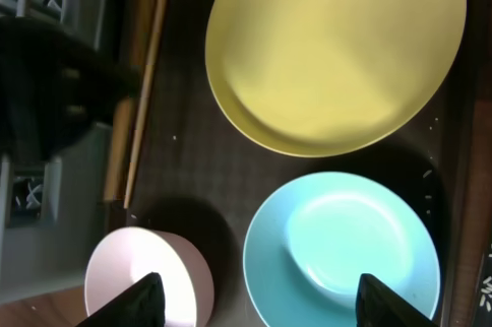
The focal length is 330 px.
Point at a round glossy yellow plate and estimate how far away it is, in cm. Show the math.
Pixel: (327, 67)
Edge pixels: (209, 78), (443, 78)
Span in the image = 443 - 209 = 234 px
Actual span ≈ 17.0 cm
Distance from the camera = focal length · actual span / span in the image = 330 · 17.0 / 234 = 24.0 cm
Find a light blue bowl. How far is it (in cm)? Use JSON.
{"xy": [334, 230], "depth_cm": 24.3}
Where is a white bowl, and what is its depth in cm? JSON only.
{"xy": [135, 252], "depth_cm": 30.1}
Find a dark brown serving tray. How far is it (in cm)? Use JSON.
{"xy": [210, 176], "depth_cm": 29.1}
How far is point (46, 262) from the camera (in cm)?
29.0
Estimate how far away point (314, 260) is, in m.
0.250
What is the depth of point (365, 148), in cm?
23.8
